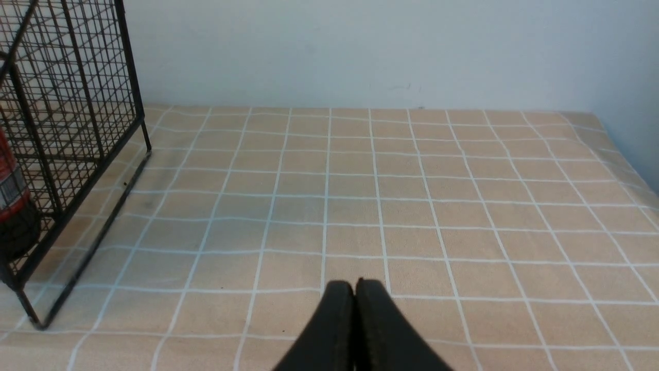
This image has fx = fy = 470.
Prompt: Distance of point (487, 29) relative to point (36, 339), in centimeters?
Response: The 3D distance between point (36, 339) and point (487, 29) comes to 49.7 cm.

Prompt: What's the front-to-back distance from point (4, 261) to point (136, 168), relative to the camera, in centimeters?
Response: The distance from the camera to point (136, 168) exceeds that to point (4, 261) by 18.4 cm.

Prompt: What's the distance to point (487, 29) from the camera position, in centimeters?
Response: Point (487, 29) appears at a camera distance of 51.6 cm.

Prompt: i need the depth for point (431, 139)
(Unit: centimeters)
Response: Point (431, 139) is at a depth of 50.6 cm.

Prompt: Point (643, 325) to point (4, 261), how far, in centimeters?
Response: A straight line from point (643, 325) to point (4, 261) would be 39.1 cm long.

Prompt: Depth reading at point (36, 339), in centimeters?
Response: The camera is separated from point (36, 339) by 28.5 cm.

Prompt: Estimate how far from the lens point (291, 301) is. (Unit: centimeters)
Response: The distance between the lens and point (291, 301) is 31.5 cm.

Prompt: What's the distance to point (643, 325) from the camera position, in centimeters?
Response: Seen from the camera, point (643, 325) lies at a depth of 30.5 cm.

